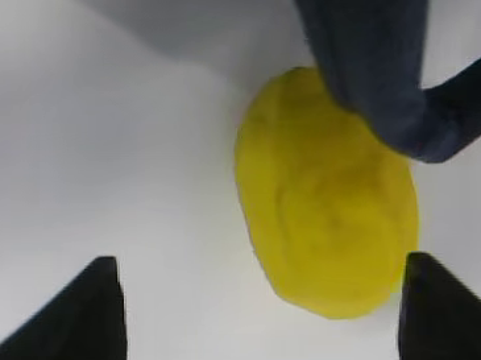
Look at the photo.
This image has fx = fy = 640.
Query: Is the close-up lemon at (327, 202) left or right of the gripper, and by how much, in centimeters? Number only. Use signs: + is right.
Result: 1.9
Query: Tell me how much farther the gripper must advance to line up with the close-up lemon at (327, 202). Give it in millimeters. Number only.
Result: 55
